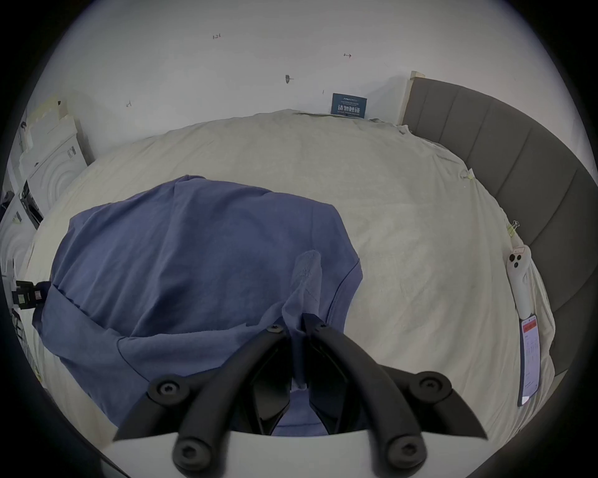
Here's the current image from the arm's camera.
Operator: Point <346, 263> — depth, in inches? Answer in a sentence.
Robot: The camera sees point <346, 263> at a depth of 6.5 in.
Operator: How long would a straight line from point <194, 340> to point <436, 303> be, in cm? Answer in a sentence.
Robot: A straight line from point <194, 340> to point <436, 303> would be 23.9 cm long.
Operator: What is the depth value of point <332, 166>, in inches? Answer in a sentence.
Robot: In this image, the depth of point <332, 166> is roughly 11.9 in.
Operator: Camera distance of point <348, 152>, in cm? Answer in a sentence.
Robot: Along the camera's viewing axis, point <348, 152> is 34.8 cm out.
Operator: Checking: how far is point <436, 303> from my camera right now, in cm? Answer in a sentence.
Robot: Point <436, 303> sits 15.1 cm from the camera.
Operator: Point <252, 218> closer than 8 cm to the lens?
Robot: no
